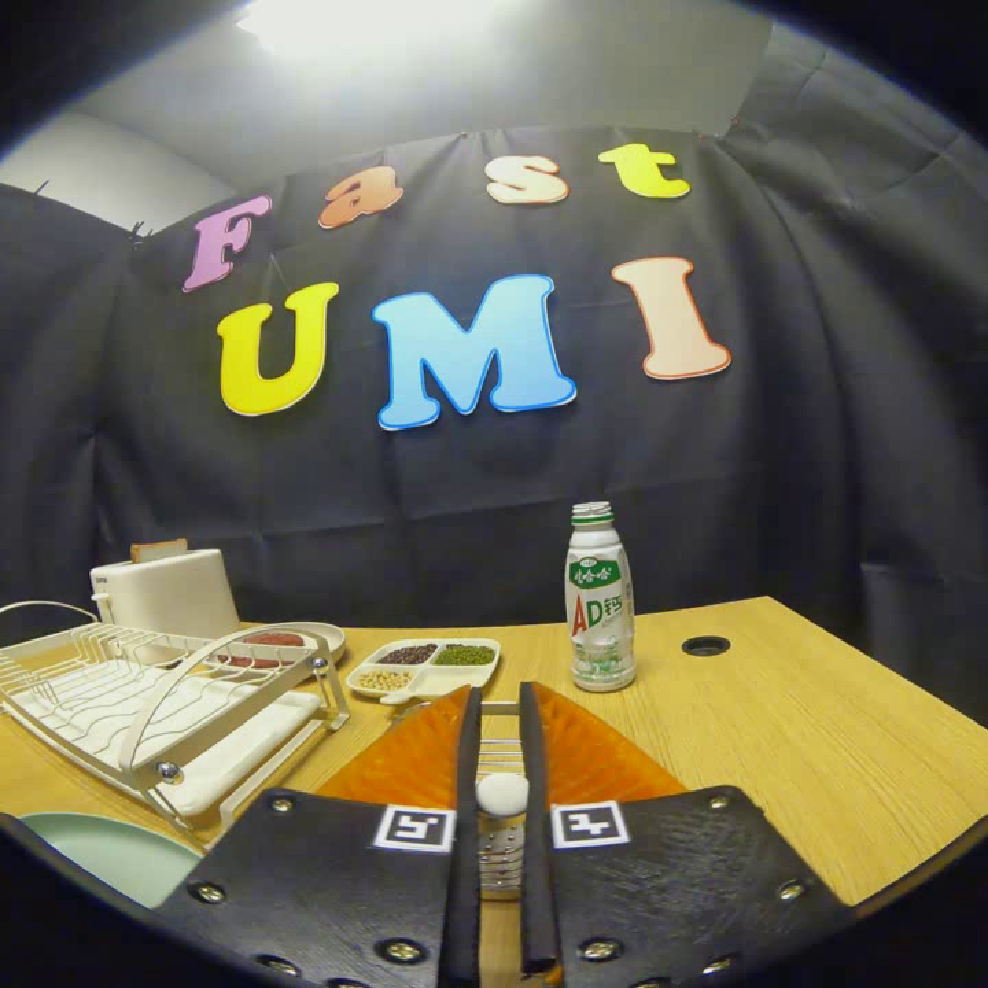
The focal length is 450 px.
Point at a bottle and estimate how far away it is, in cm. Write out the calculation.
Position in the image: (598, 597)
Endpoints: (564, 600), (632, 594)
Size in the image = √((632 - 564)² + (600 - 594)²) = 68 px
True size ≈ 6.0 cm
Depth = focal length × true size / size in the image = 450 × 6.0 / 68 = 39.7 cm
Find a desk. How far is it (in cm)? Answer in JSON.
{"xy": [824, 741], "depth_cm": 21.2}
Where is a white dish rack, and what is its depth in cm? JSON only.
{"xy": [150, 700], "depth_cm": 31.2}
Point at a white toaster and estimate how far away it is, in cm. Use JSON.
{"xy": [166, 589], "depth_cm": 46.5}
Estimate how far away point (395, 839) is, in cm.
5.6
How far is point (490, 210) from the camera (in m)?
0.725
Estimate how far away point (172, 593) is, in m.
0.473
